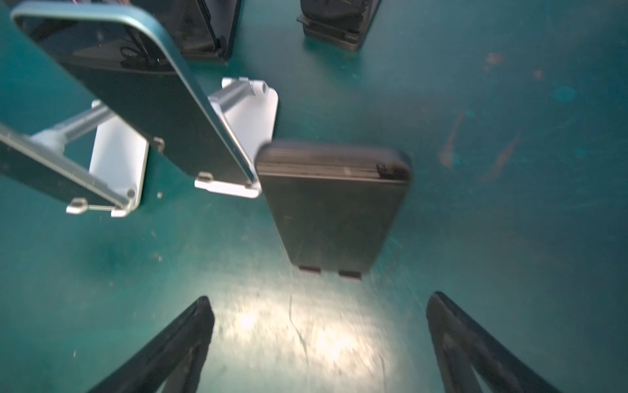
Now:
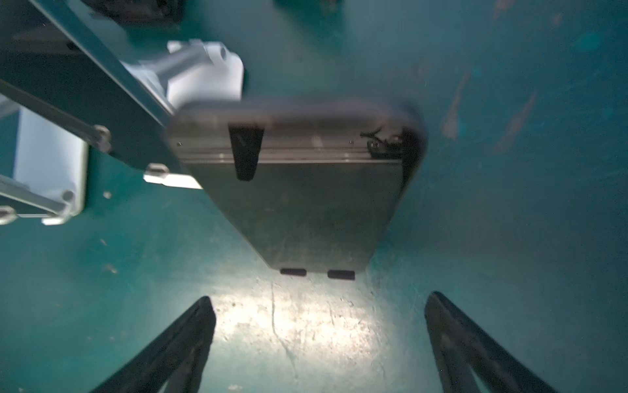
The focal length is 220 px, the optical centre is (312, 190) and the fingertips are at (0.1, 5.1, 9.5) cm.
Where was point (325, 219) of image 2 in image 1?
[337, 228]
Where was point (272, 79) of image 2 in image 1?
[300, 109]
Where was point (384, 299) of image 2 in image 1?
[385, 299]
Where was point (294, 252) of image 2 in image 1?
[310, 253]
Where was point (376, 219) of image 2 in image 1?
[381, 230]
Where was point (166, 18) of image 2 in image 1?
[219, 57]
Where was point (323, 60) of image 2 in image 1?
[343, 96]
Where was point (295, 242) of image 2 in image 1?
[311, 245]
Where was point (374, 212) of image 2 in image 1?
[379, 223]
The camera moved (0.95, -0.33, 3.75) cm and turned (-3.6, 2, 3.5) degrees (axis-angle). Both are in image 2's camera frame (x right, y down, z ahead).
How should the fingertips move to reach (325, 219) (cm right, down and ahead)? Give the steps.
In image 1: (337, 228)
Lens distortion: small
Without the rotation = (337, 228) rotated by (3.6, -2, -3.5) degrees = (331, 212)
Parallax in y = 212 − 219 = -7 px, too small to triangulate
Depth ≈ 9.1 cm
Right of the camera = (x − centre x) × depth ÷ focal length = (325 − 312) × 9.1 ÷ 220 = 0.5 cm
Down from the camera = (y − centre y) × depth ÷ focal length = (219 − 190) × 9.1 ÷ 220 = 1.2 cm
From the fingertips = (right, down, depth) − fingertips = (0.5, 1.2, 9.1) − (0.1, 5.1, 9.5) = (0.4, -3.9, -0.4) cm
Between the fingers? no
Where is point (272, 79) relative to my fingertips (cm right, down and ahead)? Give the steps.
In image 1: (300, 109)
Lens distortion: small, but non-square pixels can throw off triangulation
Depth ≈ 19.5 cm
Right of the camera ≈ -3.5 cm
Down from the camera ≈ -9.1 cm
From the fingertips = (right, down, depth) − fingertips = (-3.5, -9.1, 19.5) − (0.1, 5.1, 9.5) = (-3.6, -14.2, 10.0) cm
Between the fingers? no
